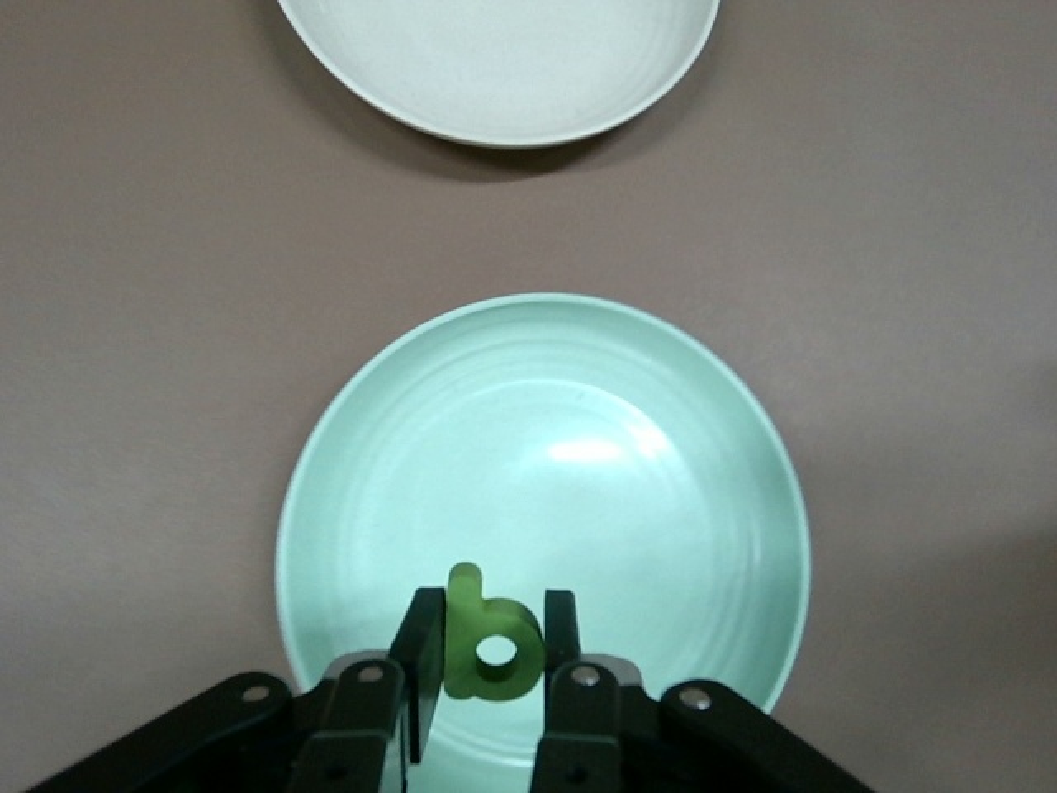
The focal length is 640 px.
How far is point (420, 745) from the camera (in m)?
0.129
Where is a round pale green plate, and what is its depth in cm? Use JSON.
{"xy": [663, 494], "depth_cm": 26.1}
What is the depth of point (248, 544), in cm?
24.3
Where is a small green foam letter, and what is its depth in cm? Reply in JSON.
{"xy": [489, 636], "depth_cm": 14.4}
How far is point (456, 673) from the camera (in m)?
0.144
